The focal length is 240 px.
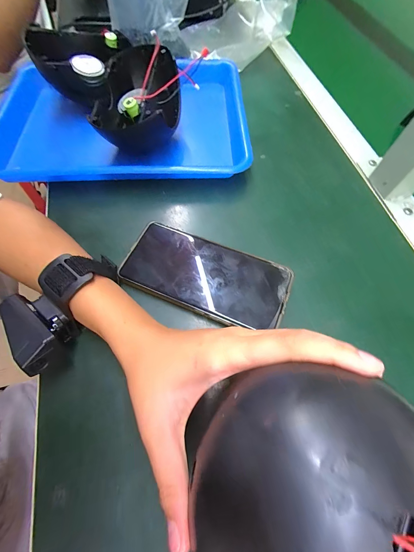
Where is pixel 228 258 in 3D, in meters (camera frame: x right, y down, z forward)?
(0.022, -0.018, 0.249)

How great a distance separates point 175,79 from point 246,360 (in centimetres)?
29.9

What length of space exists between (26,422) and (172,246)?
1.016 ft

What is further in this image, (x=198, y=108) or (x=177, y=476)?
(x=198, y=108)

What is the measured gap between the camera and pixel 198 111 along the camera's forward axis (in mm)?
353

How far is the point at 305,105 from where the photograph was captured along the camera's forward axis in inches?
15.34

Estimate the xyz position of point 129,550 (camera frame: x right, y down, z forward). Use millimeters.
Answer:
(-53, 185, 164)

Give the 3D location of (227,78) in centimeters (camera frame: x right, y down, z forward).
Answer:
(3.2, -31.2, 38.5)

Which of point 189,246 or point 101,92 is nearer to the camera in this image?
point 189,246

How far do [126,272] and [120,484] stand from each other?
0.564ft

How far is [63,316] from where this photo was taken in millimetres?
196

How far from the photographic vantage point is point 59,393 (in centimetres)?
20.5

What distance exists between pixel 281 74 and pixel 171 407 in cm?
51.5

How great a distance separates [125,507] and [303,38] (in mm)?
1125

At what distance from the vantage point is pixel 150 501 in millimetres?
174

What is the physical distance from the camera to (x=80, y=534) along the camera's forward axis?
17.1 centimetres

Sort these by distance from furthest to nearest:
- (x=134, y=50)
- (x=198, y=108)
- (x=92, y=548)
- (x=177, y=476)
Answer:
(x=198, y=108) > (x=134, y=50) > (x=92, y=548) > (x=177, y=476)

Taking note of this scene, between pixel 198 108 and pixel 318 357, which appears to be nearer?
pixel 318 357

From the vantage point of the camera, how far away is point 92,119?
0.269 m

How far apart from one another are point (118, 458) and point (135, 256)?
0.573 ft

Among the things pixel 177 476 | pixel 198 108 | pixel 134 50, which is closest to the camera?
pixel 177 476

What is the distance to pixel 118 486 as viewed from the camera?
18.0 cm

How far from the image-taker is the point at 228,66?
0.380m
